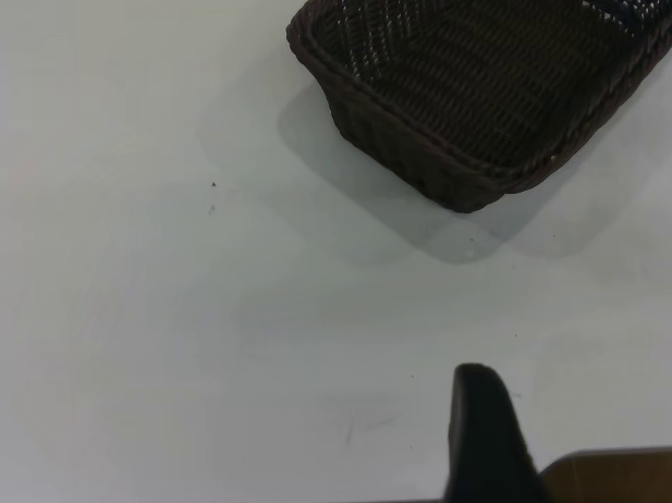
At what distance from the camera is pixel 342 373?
1.413 ft

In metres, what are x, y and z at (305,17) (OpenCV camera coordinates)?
(-0.020, -0.157, 0.451)

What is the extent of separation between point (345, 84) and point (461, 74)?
0.144m

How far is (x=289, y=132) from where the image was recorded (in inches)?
20.59

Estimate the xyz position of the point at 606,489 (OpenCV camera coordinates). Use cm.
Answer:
(16.1, 14.2, 39.9)

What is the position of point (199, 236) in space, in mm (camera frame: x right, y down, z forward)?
(-97, -11, 479)

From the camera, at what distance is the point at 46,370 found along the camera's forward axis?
0.434m

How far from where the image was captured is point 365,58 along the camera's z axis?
51.2 centimetres

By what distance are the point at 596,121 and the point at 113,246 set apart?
329 millimetres

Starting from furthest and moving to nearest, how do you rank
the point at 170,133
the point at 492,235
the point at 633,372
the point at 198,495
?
1. the point at 170,133
2. the point at 492,235
3. the point at 633,372
4. the point at 198,495

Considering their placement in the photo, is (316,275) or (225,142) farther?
(225,142)

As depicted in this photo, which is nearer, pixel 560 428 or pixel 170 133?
pixel 560 428

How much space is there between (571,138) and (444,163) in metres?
0.073

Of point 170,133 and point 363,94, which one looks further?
point 170,133

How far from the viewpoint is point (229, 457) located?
1.335ft

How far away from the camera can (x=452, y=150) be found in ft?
1.330

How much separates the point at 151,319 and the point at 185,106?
0.182 m

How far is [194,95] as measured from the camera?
540mm

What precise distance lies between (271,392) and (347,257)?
0.109 meters

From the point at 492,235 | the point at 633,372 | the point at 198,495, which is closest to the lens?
the point at 198,495

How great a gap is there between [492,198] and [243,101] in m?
0.222

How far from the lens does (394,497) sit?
0.396 metres

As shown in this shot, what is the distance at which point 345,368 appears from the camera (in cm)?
43.2
